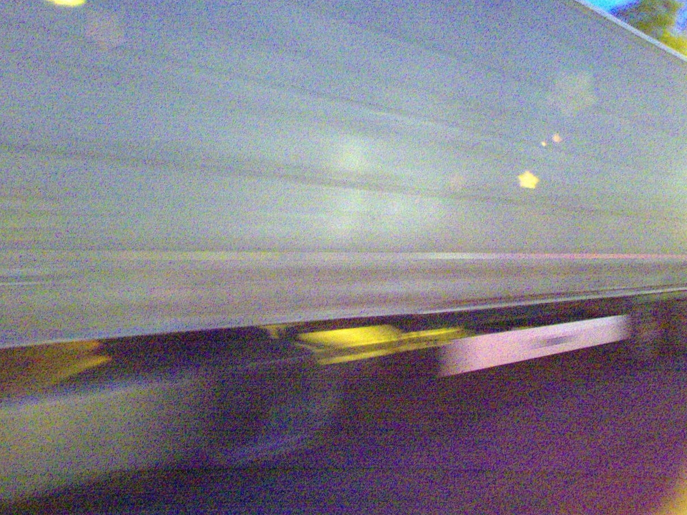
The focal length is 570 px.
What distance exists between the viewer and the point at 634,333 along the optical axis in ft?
22.9

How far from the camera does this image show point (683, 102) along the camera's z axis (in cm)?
779

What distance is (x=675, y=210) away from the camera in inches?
296

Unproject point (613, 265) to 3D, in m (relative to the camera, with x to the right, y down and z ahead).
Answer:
(2.97, 0.08, 6.35)

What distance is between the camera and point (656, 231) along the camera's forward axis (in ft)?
23.5

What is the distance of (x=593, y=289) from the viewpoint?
20.2 ft

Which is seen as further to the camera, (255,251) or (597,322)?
(597,322)

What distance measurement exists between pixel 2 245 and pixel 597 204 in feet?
18.4

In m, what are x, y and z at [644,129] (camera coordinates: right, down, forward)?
(3.61, -1.49, 6.88)

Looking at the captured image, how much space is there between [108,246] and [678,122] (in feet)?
24.5

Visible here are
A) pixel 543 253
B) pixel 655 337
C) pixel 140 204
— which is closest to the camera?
pixel 140 204

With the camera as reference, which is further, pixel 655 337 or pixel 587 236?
pixel 655 337

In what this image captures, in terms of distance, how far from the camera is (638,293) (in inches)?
273

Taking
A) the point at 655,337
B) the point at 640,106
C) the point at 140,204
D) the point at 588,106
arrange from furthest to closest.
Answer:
the point at 655,337, the point at 640,106, the point at 588,106, the point at 140,204

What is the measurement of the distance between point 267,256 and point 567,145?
3.71 m

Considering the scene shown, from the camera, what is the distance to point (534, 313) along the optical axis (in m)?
6.45

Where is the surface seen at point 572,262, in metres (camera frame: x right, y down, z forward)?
(2.31, 0.04, 5.81)

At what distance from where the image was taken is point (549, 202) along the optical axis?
5.53 meters

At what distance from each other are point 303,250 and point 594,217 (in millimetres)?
3840

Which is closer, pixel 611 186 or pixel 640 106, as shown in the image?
pixel 611 186

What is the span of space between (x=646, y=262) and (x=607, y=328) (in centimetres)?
110

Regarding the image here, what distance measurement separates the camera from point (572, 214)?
229 inches

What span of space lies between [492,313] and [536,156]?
1572mm
